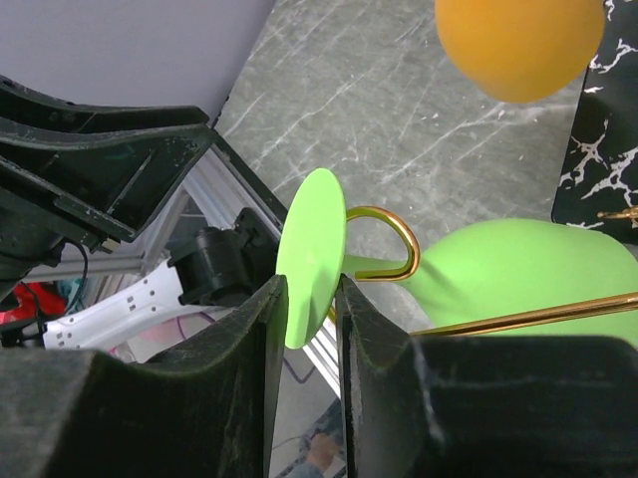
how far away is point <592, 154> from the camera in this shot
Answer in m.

0.321

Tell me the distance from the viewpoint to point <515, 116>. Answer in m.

0.374

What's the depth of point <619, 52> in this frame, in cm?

31.1

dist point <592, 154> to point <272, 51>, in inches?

17.0

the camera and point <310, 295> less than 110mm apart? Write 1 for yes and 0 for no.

0

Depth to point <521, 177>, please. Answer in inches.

14.6

